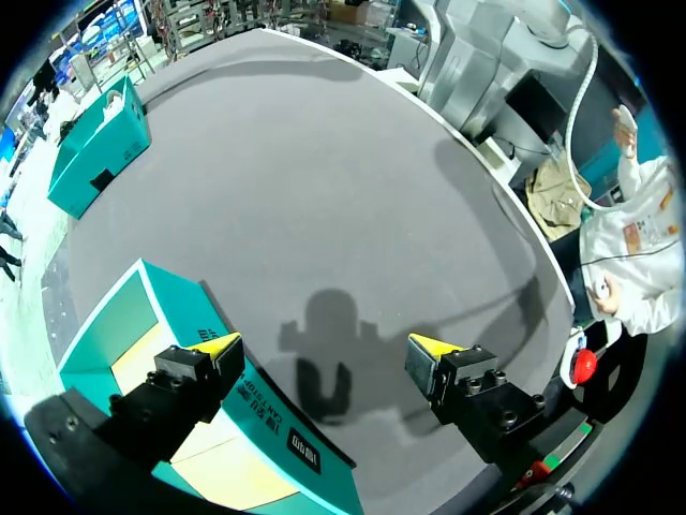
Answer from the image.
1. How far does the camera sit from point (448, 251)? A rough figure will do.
Depth: 35 cm.
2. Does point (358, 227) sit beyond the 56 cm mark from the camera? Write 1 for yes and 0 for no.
0
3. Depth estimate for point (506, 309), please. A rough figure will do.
About 33 cm.
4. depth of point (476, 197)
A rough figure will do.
Roughly 39 cm from the viewpoint.
